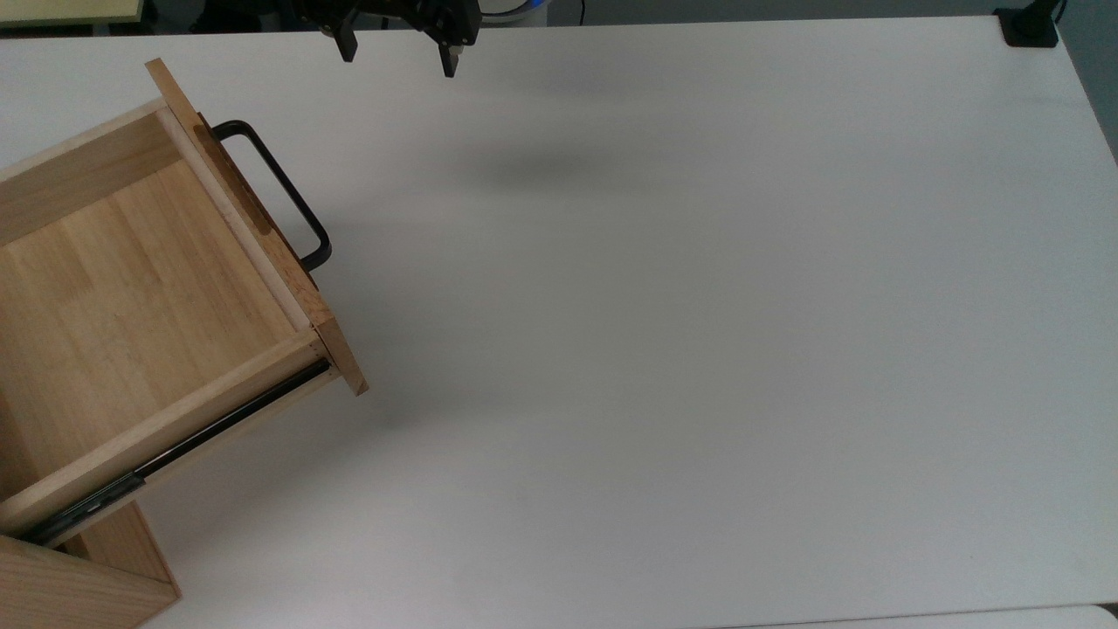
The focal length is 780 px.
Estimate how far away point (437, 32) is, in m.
0.62
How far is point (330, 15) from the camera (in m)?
0.62
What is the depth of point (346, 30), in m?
0.66
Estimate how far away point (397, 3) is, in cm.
58.8
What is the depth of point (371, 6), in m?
0.61
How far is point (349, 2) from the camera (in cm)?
59.8
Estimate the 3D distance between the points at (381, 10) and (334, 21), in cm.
4.8
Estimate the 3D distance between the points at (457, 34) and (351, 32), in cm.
11.4
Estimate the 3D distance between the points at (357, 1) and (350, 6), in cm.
1.3
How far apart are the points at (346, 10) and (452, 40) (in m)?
0.08
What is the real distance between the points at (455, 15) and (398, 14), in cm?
4.9
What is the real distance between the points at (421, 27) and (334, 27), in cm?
8.6
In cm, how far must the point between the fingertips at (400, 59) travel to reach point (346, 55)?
4.6
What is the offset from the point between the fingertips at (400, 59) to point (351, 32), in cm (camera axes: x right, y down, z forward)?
-4.1, -2.1, -0.6
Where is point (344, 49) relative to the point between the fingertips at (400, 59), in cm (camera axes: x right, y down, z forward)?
-4.5, -0.4, -1.4
